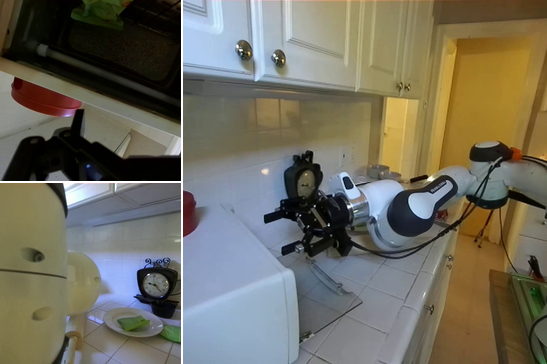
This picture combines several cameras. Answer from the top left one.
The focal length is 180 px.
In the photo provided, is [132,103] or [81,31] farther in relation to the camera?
[81,31]

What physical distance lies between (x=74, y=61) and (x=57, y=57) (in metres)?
0.03

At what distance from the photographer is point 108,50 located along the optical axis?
0.40m

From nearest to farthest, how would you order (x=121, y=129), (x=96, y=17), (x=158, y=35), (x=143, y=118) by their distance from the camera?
(x=143, y=118) → (x=96, y=17) → (x=158, y=35) → (x=121, y=129)

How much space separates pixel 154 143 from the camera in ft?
2.82

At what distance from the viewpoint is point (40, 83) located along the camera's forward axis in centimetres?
19.2

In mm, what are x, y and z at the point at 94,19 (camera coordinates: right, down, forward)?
(6, -109, 283)

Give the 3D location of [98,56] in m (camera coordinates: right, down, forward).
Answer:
(0.017, -0.073, 0.402)

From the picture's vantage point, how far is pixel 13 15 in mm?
185

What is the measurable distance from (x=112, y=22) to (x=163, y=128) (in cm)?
17.0

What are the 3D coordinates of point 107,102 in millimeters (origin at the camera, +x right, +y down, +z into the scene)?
(18, 13, 192)

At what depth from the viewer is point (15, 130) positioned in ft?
1.93

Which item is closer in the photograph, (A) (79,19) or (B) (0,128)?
(A) (79,19)

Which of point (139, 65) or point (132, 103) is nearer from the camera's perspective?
point (132, 103)

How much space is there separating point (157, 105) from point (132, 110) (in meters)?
0.09

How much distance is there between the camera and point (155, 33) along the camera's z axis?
1.266ft

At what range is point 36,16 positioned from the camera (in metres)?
0.23

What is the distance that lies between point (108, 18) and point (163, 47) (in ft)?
0.61

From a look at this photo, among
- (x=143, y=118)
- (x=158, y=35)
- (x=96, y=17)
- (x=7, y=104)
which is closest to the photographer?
(x=143, y=118)

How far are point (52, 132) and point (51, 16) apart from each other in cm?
48.7

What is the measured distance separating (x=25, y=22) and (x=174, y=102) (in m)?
0.24

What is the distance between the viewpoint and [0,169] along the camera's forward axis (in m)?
0.44

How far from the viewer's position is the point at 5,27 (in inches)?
7.19
